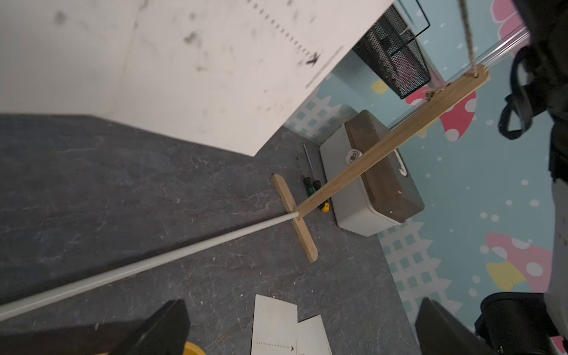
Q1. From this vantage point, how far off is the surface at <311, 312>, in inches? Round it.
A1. It's 20 in away.

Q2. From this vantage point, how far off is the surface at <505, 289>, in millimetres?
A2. Looks like 631 mm.

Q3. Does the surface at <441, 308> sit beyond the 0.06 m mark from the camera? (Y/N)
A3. Y

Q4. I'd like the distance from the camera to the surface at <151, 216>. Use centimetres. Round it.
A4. Its depth is about 40 cm.

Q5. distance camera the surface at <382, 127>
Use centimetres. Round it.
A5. Approximately 81 cm.

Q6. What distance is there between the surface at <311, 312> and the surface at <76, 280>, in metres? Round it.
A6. My estimate is 0.40 m.

